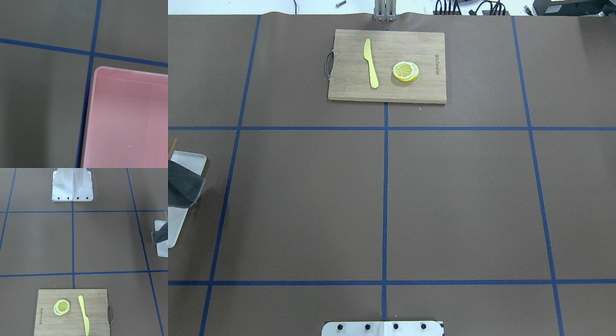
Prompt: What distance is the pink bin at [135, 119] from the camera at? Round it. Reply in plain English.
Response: It's roughly 16 inches from the lens.

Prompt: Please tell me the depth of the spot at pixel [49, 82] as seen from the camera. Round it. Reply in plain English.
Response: 15 inches.

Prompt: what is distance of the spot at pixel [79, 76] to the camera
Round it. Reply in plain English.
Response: Approximately 15 inches.

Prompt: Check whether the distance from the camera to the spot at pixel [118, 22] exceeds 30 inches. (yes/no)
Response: No.

